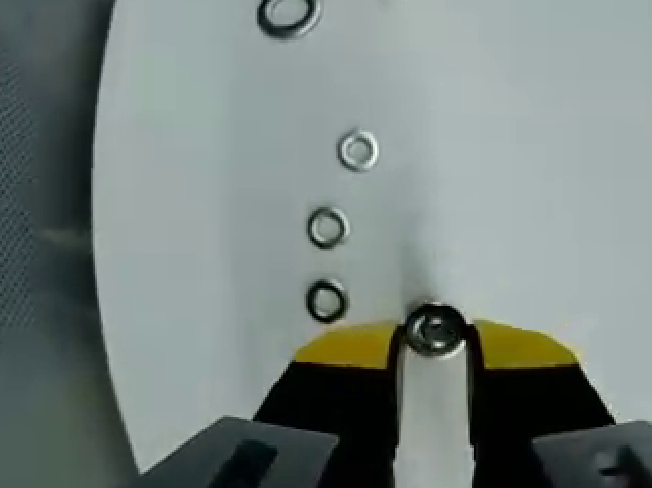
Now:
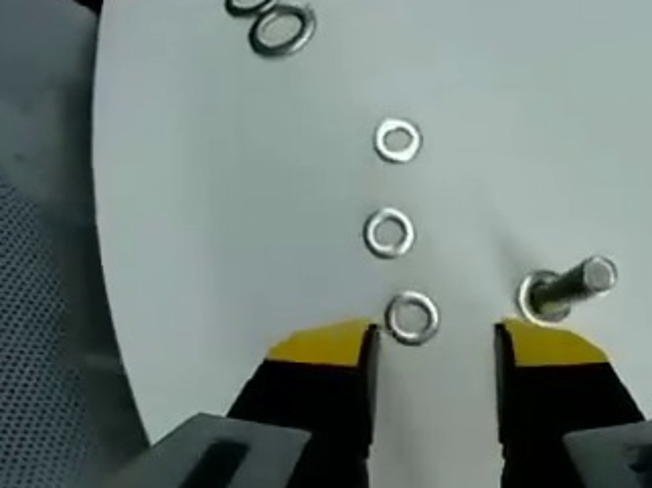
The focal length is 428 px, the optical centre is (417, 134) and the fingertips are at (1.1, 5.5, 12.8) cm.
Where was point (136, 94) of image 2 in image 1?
[149, 36]
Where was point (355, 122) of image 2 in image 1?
[328, 122]
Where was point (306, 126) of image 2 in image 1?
[287, 114]
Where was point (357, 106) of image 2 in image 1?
[334, 107]
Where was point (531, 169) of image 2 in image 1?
[467, 207]
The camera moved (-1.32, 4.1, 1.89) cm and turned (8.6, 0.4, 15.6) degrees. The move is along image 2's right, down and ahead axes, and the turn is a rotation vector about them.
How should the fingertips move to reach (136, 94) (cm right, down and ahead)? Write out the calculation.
In image 1: (149, 36)
Lens distortion: significant, but it mostly cancels in the depth
With the camera's turn undone = (149, 36) rotated by (-8.6, -0.4, -15.6) degrees = (140, 176)
Parallax in y = 176 - 94 = 82 px
Pixels from centre = 176 - 134 = 42 px
Depth = (focal length × move down - pixels from centre × move ahead) / parallax = (428 × 4.1 - 42 × 1.89) / 82 = (1754.8 - 79.38) / 82 = 1675.42 / 82 = 20.4 cm
Right of the camera ≈ -15.9 cm
Down from the camera ≈ -2.3 cm
From the fingertips = (right, down, depth) - fingertips = (-15.9, -2.3, 20.4) - (1.1, 5.5, 12.8) = (-17.0, -7.8, 7.6) cm
Between the fingers? no
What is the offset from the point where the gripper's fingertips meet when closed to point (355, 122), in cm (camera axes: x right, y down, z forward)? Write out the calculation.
In image 1: (328, 122)
Lens distortion: small
With the camera's turn undone = (328, 122) rotated by (-8.6, -0.4, -15.6) degrees = (333, 211)
Parallax in y = 211 - 122 = 89 px
Pixels from centre = 211 - 134 = 77 px
Depth = (focal length × move down - pixels from centre × move ahead) / parallax = (428 × 4.1 - 77 × 1.89) / 89 = (1754.8 - 145.53) / 89 = 1609.27 / 89 = 18.1 cm
Right of the camera = (x - centre x) × depth / focal length = (355 - 417) × 18.1 / 428 = -2.6 cm
Down from the camera = (y - centre y) × depth / focal length = (122 - 134) × 18.1 / 428 = -0.5 cm
From the fingertips = (right, down, depth) - fingertips = (-2.6, -0.5, 18.1) - (1.1, 5.5, 12.8) = (-3.7, -6.0, 5.3) cm
Between the fingers? no
